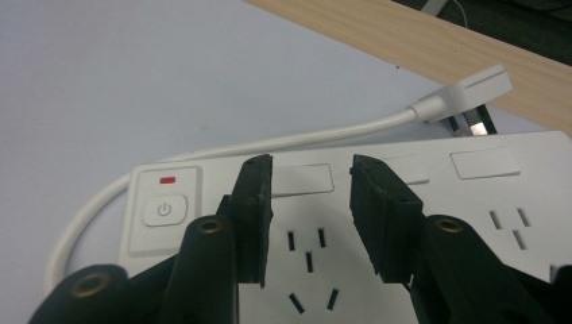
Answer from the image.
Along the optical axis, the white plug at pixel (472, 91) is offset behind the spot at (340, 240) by 27mm.
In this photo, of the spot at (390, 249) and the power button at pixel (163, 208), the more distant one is the power button at pixel (163, 208).
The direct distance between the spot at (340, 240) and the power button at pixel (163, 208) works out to 75mm.
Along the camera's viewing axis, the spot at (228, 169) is 135mm out.
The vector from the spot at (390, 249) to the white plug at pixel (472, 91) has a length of 114mm.
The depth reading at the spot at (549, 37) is 1175mm.
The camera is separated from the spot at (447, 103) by 155mm.
